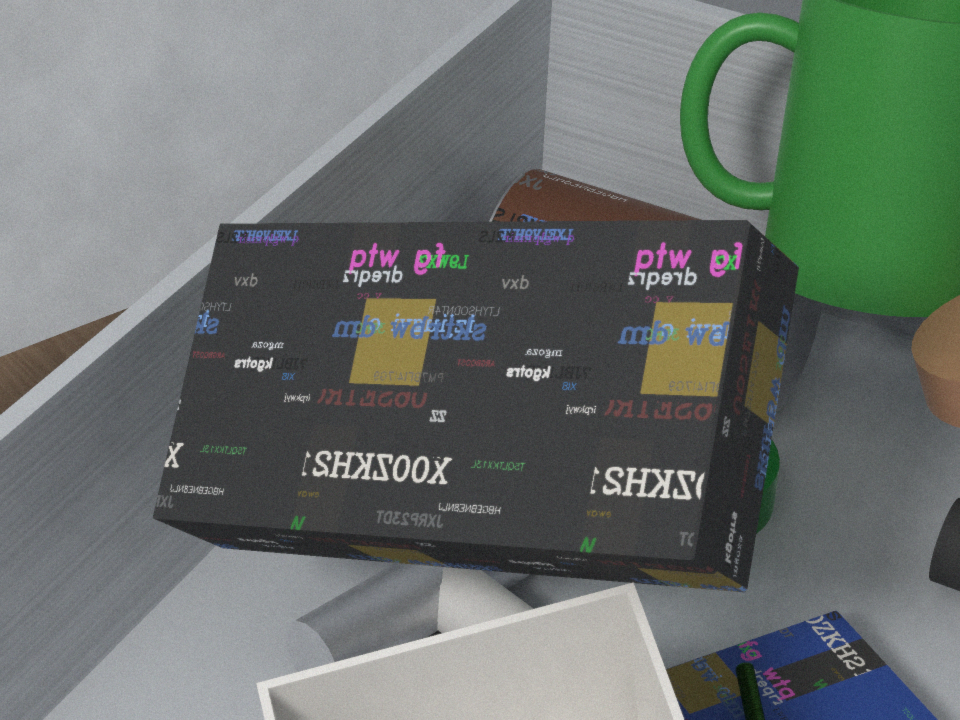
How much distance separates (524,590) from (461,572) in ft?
0.129

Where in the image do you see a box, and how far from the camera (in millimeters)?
[486, 396], 640 millimeters

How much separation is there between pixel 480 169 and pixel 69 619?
271mm

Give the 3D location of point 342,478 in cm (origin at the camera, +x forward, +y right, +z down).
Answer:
(65.6, -3.8, 3.3)

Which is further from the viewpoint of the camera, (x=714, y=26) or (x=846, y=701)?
(x=714, y=26)

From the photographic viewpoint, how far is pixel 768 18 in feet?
2.680

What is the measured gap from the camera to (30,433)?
0.690 metres

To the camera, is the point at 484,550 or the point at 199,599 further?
the point at 199,599

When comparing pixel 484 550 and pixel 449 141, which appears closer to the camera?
pixel 484 550

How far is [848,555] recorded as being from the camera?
82.9 cm

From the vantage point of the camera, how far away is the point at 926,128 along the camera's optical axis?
785 millimetres

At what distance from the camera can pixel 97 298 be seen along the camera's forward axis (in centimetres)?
115.3

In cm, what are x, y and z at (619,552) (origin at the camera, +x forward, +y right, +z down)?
(60.4, 3.6, 4.9)

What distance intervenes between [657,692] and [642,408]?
7.7cm

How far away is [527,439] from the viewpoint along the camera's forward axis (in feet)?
2.064

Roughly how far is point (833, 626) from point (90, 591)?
9.47 inches

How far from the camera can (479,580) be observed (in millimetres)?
773

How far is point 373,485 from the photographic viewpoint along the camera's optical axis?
650 mm
